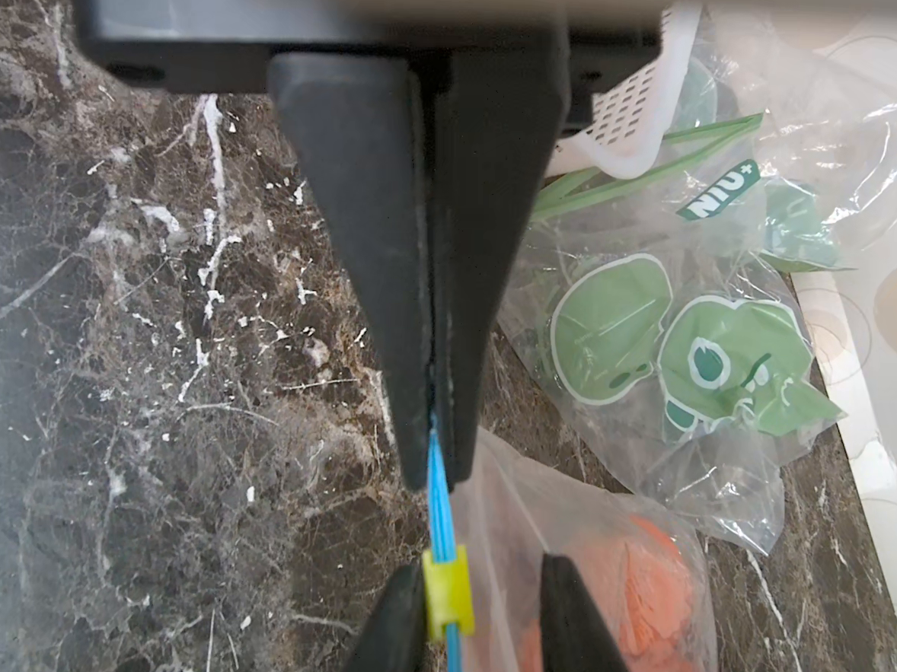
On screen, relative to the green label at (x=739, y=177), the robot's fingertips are lower.
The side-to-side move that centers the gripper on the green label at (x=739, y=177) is 18 centimetres to the right.
